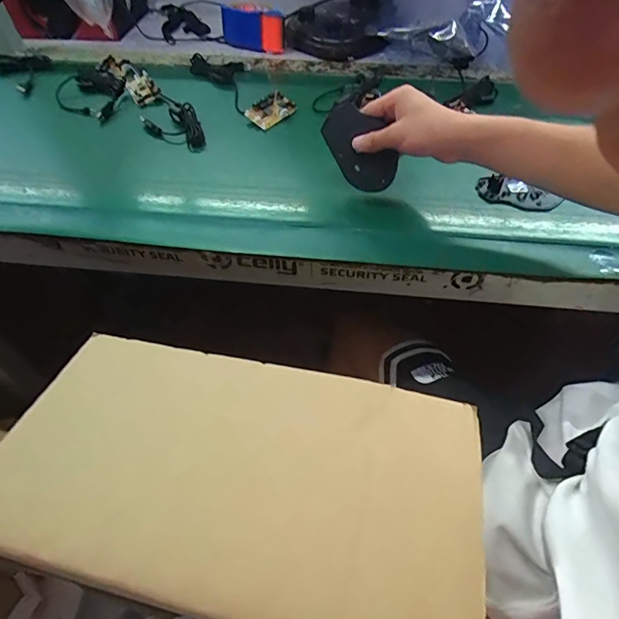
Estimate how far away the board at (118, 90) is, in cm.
68.7
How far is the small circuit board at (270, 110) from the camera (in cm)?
66.7
